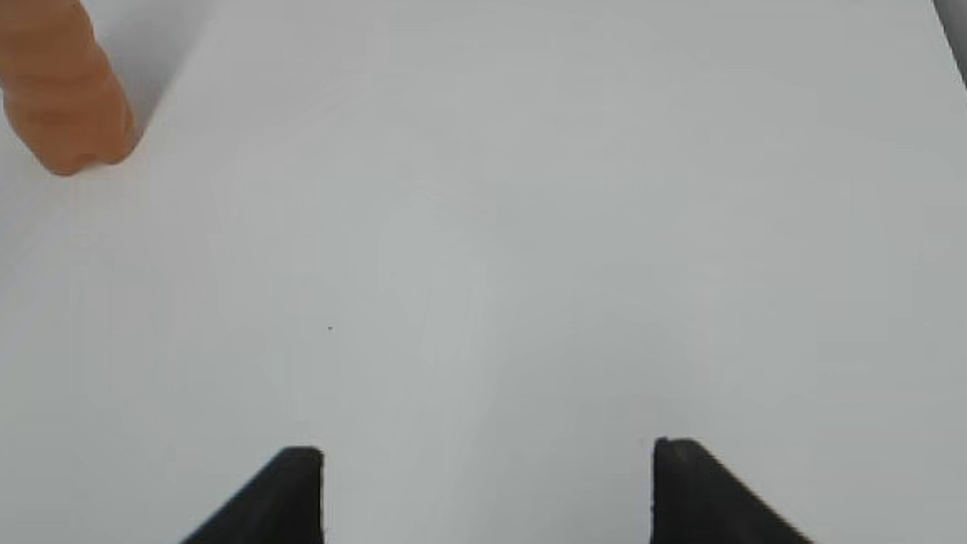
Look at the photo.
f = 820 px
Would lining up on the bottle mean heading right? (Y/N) N
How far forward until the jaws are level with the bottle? roughly 13.2 inches
